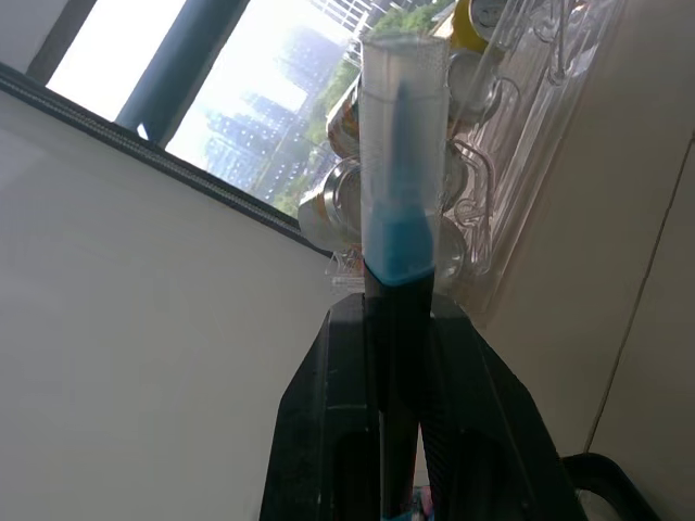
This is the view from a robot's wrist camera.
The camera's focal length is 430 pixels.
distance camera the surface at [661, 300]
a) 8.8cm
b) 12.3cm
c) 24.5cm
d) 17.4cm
d)

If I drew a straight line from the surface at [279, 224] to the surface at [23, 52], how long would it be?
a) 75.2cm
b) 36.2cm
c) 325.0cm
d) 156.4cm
b)

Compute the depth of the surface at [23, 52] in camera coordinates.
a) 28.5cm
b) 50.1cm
b)

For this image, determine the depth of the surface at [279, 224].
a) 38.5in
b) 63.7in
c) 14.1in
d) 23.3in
d)

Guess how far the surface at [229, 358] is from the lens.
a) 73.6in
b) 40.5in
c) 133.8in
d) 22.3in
d)

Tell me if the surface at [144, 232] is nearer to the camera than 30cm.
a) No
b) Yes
a)

